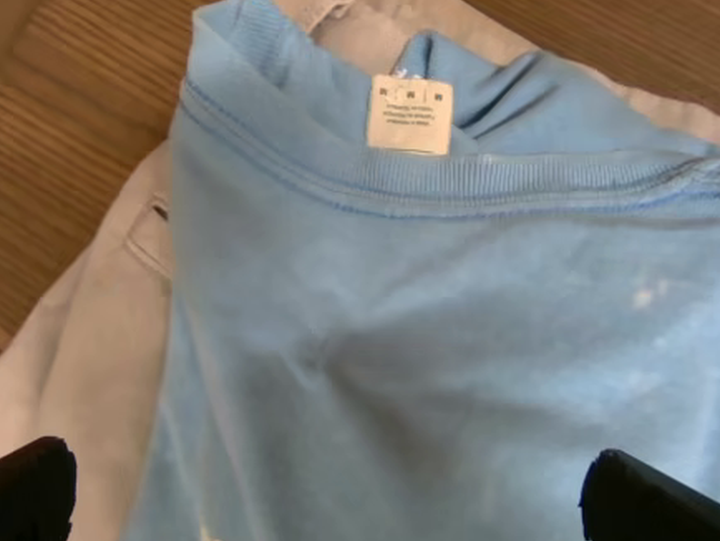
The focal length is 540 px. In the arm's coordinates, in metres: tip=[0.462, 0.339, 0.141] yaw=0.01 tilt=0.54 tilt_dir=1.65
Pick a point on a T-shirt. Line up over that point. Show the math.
T-shirt: pixel (485, 311)
Spot straight below the gripper: (338, 413)
Offset right in the image ≈ 0.042 m
Offset up in the image ≈ 0.030 m
Image right, in the arm's axes = (cos(yaw), sin(yaw)) = (cos(0.01), sin(0.01)) = (1.000, 0.010)
Image up, in the arm's axes = (-sin(yaw), cos(yaw)) = (-0.010, 1.000)
Move = offset right × image right + offset up × image up = 0.042 × (1.000, 0.010) + 0.030 × (-0.010, 1.000) = (0.042, 0.030) m
Target = tip + move = (0.462, 0.339) + (0.042, 0.030) = (0.504, 0.369) m
Distance to move = √(0.042² + 0.030²) = 0.052 m
Lined up already (within 0.02 m)? 0.052 ≥ 0.02, so no
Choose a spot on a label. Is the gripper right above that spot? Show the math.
Label: pixel (410, 102)
Spot straight below the gripper: (338, 413)
Offset right in the image ≈ 0.022 m
Offset up in the image ≈ 0.098 m
Image right, in the arm's axes = (cos(yaw), sin(yaw)) = (cos(0.01), sin(0.01)) = (1.000, 0.010)
Image up, in the arm's axes = (-sin(yaw), cos(yaw)) = (-0.010, 1.000)
Move = offset right × image right + offset up × image up = 0.022 × (1.000, 0.010) + 0.098 × (-0.010, 1.000) = (0.021, 0.098) m
Target = tip + move = (0.462, 0.339) + (0.021, 0.098) = (0.483, 0.437) m
Distance to move = √(0.021² + 0.098²) = 0.100 m
Lined up (within 0.02 m)? 0.100 ≥ 0.02, so no
